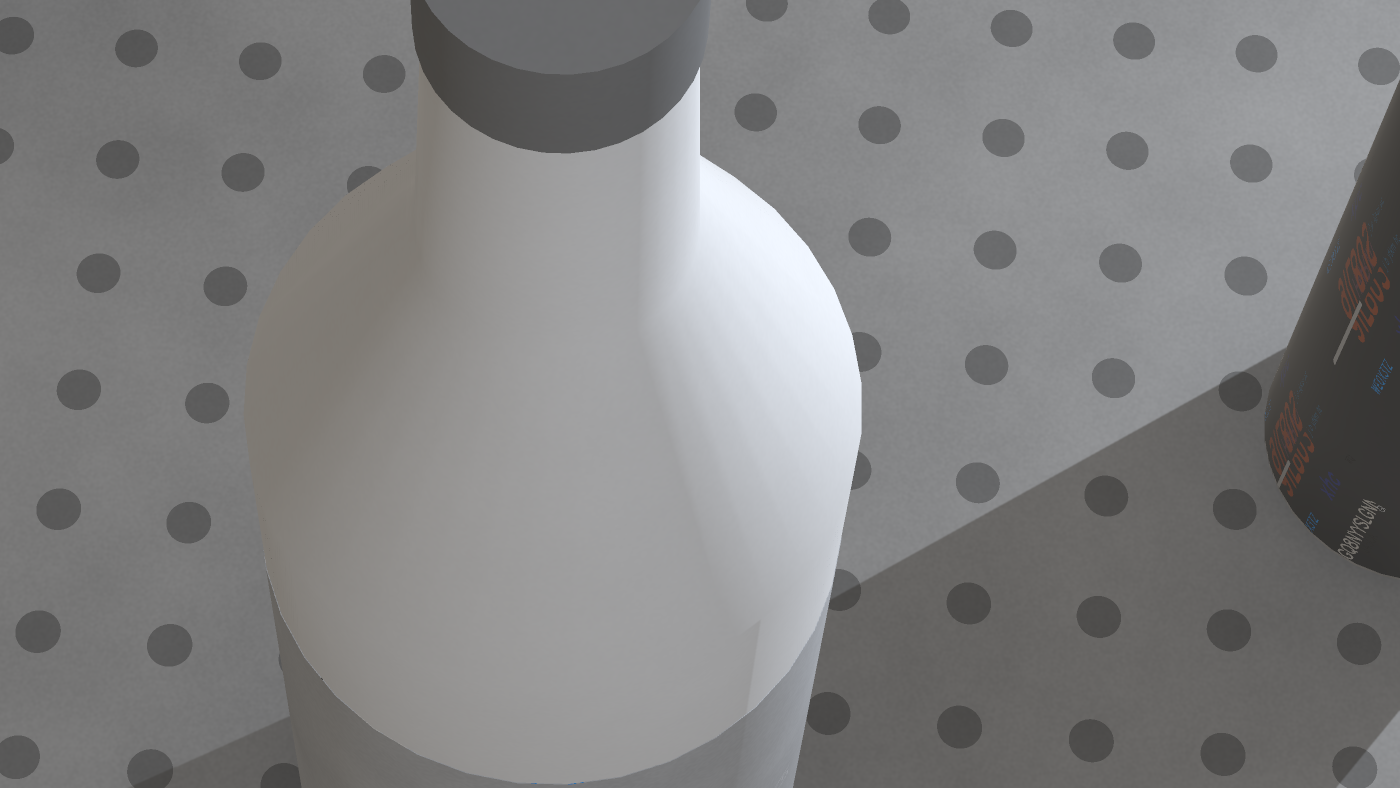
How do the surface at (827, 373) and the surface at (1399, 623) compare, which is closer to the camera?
The surface at (827, 373).
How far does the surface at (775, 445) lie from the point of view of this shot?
48.6 cm.
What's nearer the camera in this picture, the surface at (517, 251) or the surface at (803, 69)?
The surface at (517, 251).
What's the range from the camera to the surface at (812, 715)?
69.0 cm.
